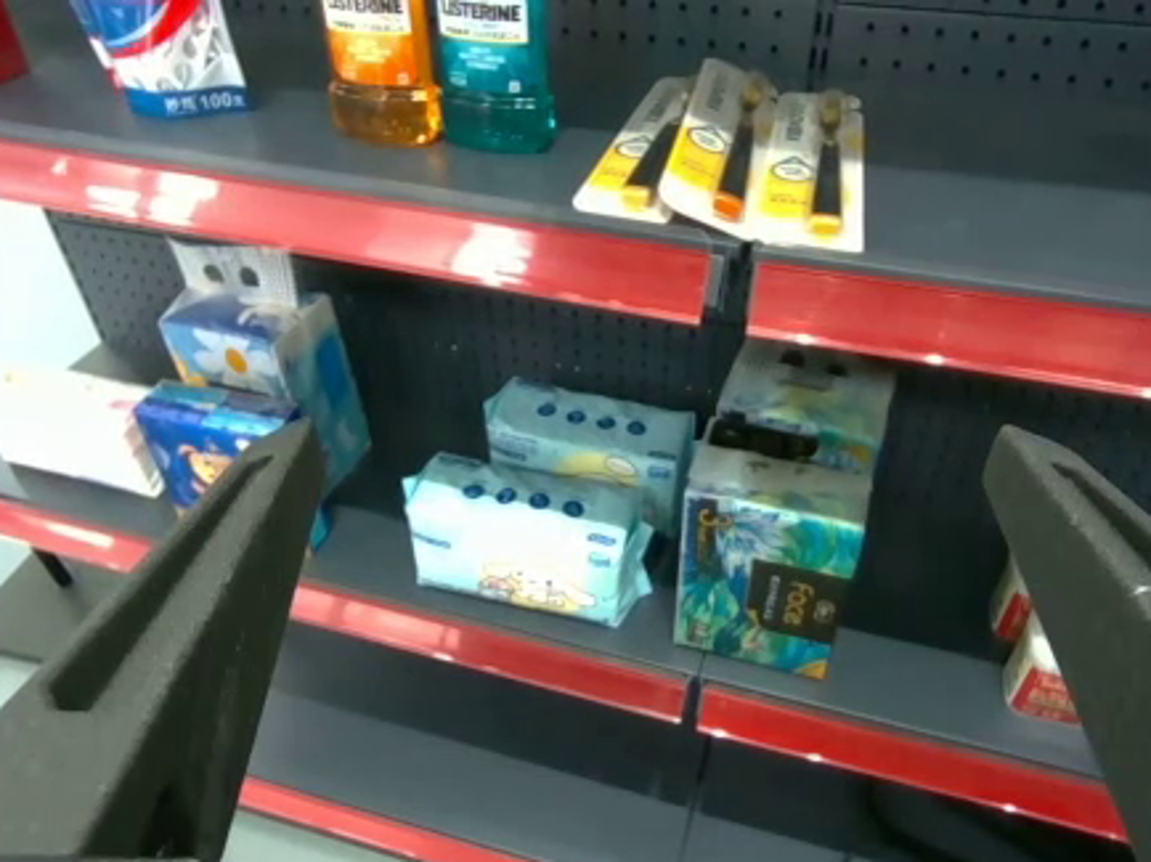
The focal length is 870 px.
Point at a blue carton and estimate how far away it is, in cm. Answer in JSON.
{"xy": [263, 346], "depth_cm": 77.0}
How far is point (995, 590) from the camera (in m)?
0.80
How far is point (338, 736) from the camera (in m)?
1.09
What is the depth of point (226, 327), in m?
0.78
